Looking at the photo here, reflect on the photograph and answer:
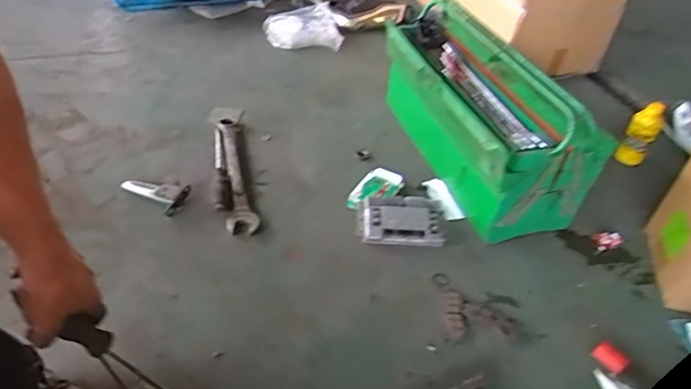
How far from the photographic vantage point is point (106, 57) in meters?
1.44

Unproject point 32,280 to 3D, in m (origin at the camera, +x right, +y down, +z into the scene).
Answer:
(-0.273, 0.075, 0.436)

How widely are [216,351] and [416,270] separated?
1.229ft

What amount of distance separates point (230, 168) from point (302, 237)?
0.799 feet

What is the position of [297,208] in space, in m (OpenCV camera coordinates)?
(-0.100, 0.029, 1.037)

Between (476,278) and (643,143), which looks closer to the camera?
(476,278)

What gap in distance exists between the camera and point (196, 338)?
0.79 metres

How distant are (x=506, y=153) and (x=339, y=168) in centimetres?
40.8

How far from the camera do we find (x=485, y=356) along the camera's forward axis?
79.8 centimetres

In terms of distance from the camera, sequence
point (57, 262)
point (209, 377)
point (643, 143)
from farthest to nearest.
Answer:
point (643, 143) → point (209, 377) → point (57, 262)

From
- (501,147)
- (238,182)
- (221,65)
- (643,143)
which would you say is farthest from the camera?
(221,65)

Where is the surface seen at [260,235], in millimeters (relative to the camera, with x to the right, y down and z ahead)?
(-165, 80, 974)

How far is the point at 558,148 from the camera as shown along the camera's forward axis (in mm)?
870

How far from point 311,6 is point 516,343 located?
4.351 ft

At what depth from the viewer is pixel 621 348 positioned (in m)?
0.81

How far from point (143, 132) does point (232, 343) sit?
64.0 cm

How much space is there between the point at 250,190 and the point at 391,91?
49.2cm

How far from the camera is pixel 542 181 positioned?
90.1cm

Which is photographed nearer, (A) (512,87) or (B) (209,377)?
(B) (209,377)

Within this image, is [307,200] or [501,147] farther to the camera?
[307,200]

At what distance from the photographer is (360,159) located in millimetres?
1160

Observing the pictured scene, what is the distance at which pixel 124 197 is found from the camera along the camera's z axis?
1006mm

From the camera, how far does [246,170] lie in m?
1.10
